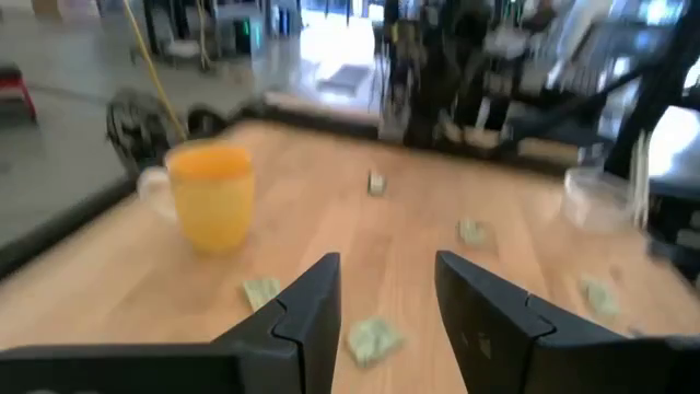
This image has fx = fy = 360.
Operator: which is deeper pixel (409, 226) or pixel (30, 79)
Robot: pixel (30, 79)
Operator: Can you tell how far pixel (135, 125) is from the camera? Report lengths in cm.
Robot: about 163.1 centimetres
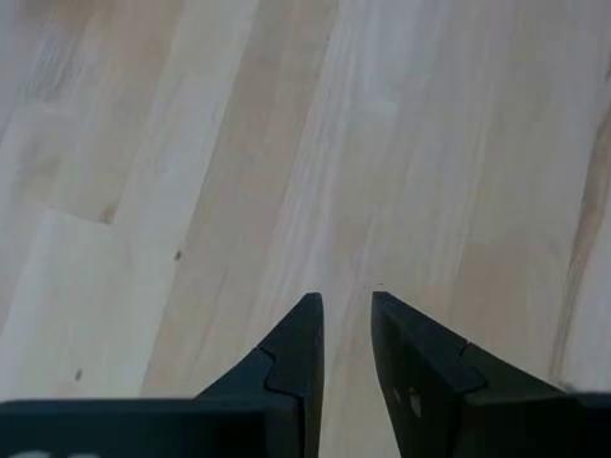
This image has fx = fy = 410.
Operator: Can you tell how far pixel (89, 246) is from the camera? Report lengths in cm.
Robot: about 23.2 centimetres
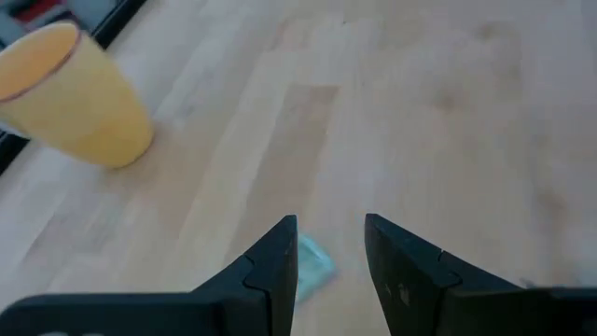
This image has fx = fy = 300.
Operator: Can you tell how far pixel (347, 54) is from the camera? Report lengths in cm.
Robot: about 28.7 centimetres
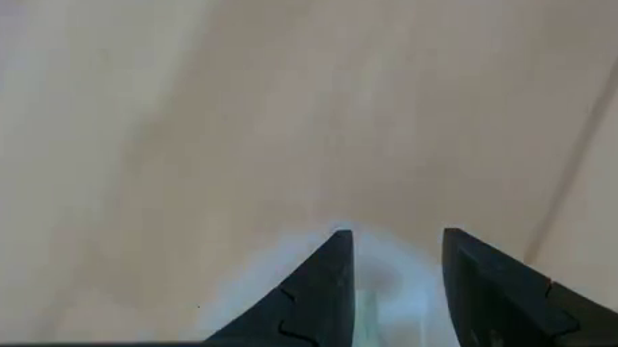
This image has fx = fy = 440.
Operator: Can you tell how far pixel (508, 73) is from the camera? Report lengths in cm.
Robot: about 19.1 centimetres
